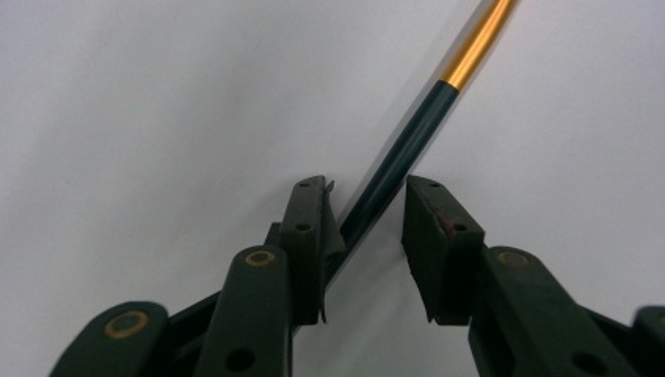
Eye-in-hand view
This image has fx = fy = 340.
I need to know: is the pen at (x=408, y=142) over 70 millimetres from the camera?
Yes
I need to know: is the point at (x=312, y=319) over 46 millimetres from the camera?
Yes
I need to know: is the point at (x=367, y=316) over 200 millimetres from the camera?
No
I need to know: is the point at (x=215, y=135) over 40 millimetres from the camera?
Yes
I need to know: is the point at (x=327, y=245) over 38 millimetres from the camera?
Yes
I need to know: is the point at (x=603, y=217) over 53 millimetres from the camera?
Yes
